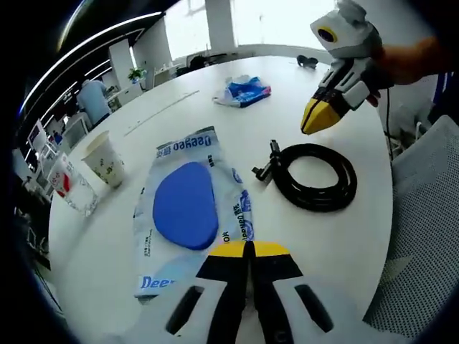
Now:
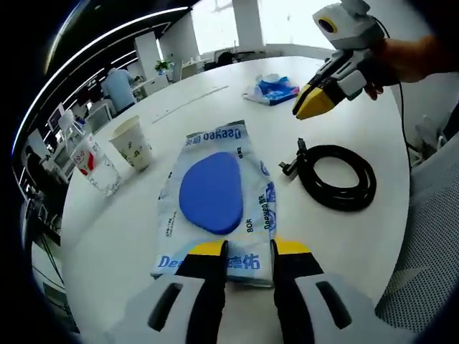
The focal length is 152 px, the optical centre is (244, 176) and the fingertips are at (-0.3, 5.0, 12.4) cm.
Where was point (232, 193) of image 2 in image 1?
[205, 205]
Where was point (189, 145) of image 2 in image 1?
[160, 157]
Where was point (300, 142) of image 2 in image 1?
[273, 145]
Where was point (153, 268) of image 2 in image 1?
[136, 290]
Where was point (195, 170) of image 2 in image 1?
[167, 184]
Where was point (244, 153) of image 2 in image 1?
[215, 160]
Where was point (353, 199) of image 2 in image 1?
[332, 199]
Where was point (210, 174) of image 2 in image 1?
[182, 186]
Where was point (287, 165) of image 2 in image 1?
[261, 169]
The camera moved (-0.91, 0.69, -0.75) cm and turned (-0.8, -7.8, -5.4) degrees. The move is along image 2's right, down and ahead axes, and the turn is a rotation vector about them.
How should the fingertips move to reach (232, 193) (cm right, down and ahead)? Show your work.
In image 1: (205, 205)
Lens distortion: small
Without the rotation = (205, 205) rotated by (0.8, 7.8, 5.4) degrees = (224, 199)
Disparity in x = 224 − 232 = -8 px, too small to triangulate
Estimated depth ≈ 16.0 cm
Right of the camera = (x − centre x) × depth / focal length = (232 − 244) × 16.0 / 152 = -1.3 cm
Down from the camera = (y − centre y) × depth / focal length = (193 − 176) × 16.0 / 152 = 1.8 cm
From the fingertips = (right, down, depth) − fingertips = (-1.3, 1.8, 16.0) − (-0.3, 5.0, 12.4) = (-1.0, -3.2, 3.6) cm
Would the fingertips close on that exact spot? no
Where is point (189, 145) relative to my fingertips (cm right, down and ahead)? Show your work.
In image 1: (160, 157)
Lens distortion: too large to triangulate
Estimated depth ≈ 22.5 cm
Right of the camera ≈ -8.6 cm
Down from the camera ≈ -5.0 cm
From the fingertips = (right, down, depth) − fingertips = (-8.6, -5.0, 22.5) − (-0.3, 5.0, 12.4) = (-8.3, -10.0, 10.1) cm
Would the fingertips close on that exact spot? no
